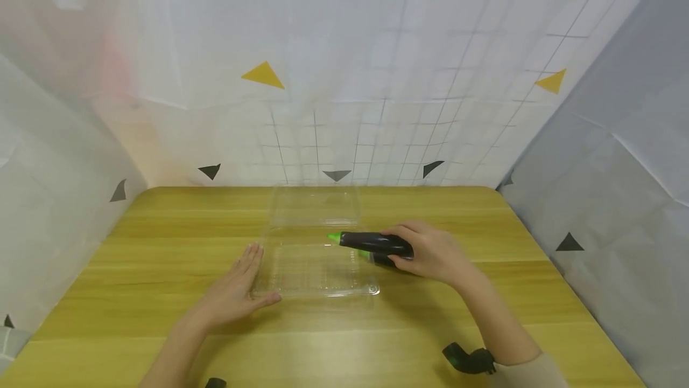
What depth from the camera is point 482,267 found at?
576 millimetres

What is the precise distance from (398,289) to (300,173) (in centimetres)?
39.6

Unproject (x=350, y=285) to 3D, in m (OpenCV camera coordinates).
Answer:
(0.027, 0.200, 0.514)

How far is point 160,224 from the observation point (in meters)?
0.600

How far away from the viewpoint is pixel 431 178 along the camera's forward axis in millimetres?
737

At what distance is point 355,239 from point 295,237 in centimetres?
19.7

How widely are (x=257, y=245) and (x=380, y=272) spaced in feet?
0.852

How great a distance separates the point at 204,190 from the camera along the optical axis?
28.20 inches

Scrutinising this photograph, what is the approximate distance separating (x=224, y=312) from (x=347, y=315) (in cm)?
21.5

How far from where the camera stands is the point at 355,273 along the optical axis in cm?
53.0

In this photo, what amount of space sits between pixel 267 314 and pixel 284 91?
460 mm

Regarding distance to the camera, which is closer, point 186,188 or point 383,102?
point 383,102

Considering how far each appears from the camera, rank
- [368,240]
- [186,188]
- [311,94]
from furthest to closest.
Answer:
[186,188]
[311,94]
[368,240]

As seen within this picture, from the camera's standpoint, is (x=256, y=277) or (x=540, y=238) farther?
(x=540, y=238)

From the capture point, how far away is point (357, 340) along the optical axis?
0.441 metres

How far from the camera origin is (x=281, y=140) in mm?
596

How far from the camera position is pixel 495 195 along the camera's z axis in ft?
2.472

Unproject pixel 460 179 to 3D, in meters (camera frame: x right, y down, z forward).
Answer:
(0.356, -0.050, 0.736)

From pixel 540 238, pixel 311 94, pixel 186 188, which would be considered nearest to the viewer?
pixel 311 94

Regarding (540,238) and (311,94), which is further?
(540,238)

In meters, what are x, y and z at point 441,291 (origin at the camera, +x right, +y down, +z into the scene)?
(0.208, 0.211, 0.511)

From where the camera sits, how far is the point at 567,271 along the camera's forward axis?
55.3cm

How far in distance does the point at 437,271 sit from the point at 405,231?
7.7cm
